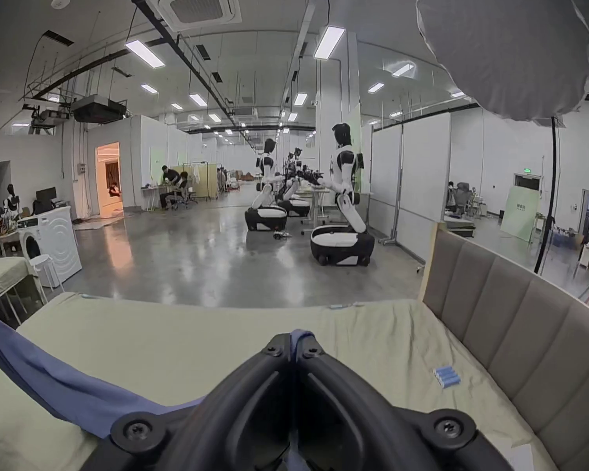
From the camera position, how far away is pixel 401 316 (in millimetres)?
823

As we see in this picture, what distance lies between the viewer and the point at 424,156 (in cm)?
233.4

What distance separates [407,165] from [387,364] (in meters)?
2.853

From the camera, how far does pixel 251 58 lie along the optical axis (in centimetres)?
567.5

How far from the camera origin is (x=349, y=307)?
0.917m

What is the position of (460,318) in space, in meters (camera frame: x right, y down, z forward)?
(0.616, 0.301, 0.641)

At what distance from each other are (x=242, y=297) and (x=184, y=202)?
225.59 inches

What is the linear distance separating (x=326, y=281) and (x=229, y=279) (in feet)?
3.188

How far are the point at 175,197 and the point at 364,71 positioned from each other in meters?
7.347

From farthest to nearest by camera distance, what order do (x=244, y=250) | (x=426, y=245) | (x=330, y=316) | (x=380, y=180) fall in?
(x=380, y=180), (x=244, y=250), (x=426, y=245), (x=330, y=316)

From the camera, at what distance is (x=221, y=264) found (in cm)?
253.9

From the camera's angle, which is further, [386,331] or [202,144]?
[202,144]

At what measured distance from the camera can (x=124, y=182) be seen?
18.569ft

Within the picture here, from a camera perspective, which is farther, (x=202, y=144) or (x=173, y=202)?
(x=202, y=144)

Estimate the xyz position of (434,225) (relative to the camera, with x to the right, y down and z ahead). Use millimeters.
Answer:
(613, -49, 856)

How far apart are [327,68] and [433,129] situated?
438.7 cm

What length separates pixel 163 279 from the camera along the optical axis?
208.4 centimetres

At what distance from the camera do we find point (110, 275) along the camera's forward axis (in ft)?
6.762

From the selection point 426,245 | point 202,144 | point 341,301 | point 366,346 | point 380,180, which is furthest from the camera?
point 202,144

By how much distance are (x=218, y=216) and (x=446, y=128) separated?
4786 mm

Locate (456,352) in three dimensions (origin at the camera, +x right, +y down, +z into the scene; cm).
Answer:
(56.6, 39.7, 57.0)

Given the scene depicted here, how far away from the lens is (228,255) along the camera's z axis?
2.793 m

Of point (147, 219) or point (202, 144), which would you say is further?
point (202, 144)
